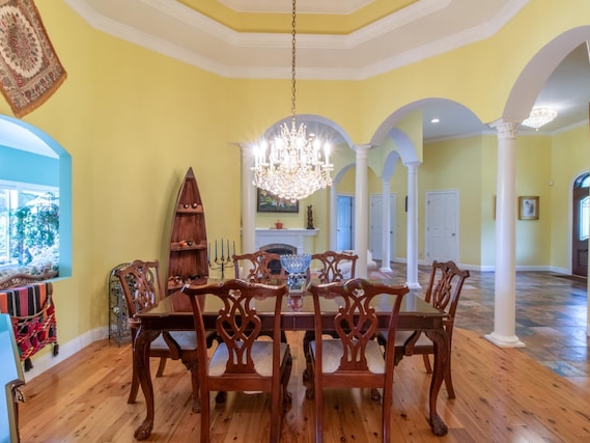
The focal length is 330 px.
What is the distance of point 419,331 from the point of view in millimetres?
2045

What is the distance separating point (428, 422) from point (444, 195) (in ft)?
24.6

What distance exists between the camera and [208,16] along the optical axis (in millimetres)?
3609

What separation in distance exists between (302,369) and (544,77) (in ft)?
11.5

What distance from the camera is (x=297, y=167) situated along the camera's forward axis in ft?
9.74

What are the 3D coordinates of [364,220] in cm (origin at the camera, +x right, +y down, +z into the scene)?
(98, -2, 457)

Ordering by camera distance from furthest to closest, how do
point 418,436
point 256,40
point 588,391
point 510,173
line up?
point 256,40
point 510,173
point 588,391
point 418,436

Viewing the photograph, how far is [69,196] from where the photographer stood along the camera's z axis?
313cm

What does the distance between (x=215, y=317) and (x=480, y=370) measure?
7.70 ft

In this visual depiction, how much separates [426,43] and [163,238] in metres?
3.83

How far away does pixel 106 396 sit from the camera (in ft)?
8.08

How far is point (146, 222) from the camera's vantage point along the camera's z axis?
3.78m

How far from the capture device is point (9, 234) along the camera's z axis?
15.5 feet

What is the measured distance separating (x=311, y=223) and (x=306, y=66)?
4.54 metres

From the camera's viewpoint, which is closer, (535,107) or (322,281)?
(322,281)

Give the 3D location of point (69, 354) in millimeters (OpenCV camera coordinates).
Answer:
(-2080, 1230, 3134)

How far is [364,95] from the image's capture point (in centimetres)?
441

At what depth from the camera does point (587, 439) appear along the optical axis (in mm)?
1880

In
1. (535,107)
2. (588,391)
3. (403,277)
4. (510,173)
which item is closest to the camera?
(588,391)

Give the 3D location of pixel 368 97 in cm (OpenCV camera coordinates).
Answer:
(100, -168, 437)

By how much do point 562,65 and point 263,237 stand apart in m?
6.25

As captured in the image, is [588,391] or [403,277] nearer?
[588,391]

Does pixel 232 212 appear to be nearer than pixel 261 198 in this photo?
Yes
